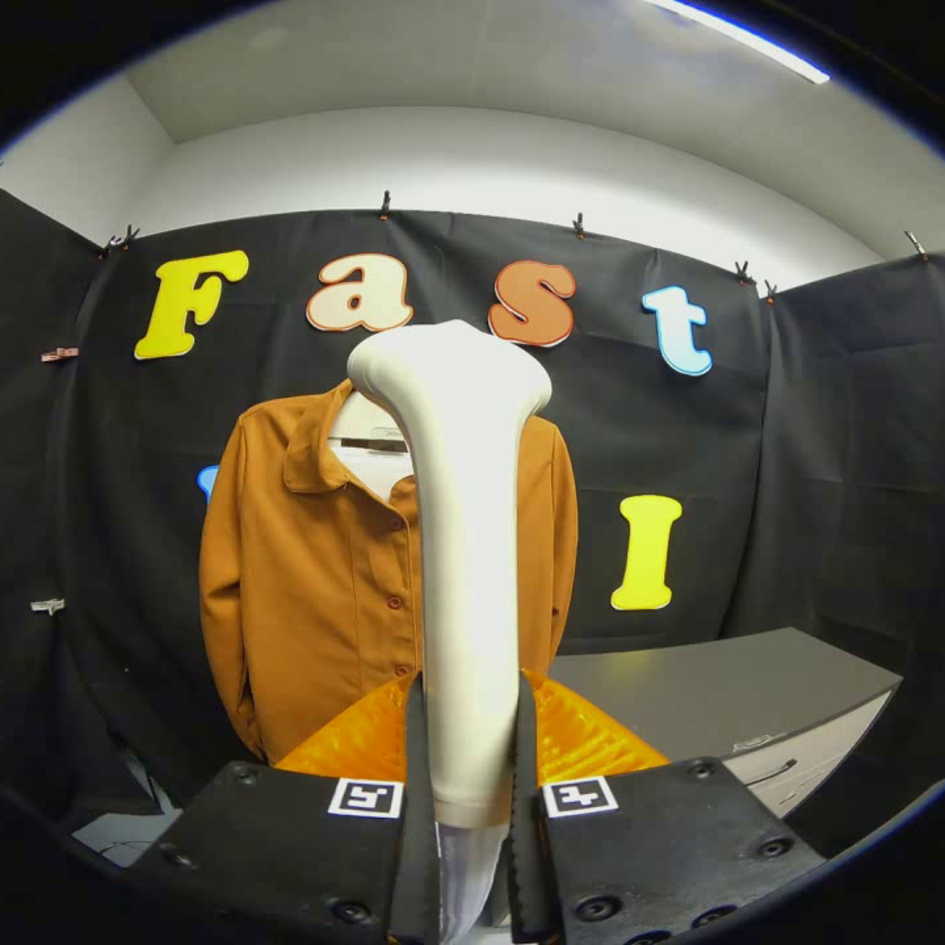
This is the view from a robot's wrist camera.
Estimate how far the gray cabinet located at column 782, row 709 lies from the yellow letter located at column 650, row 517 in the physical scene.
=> 65.3 cm
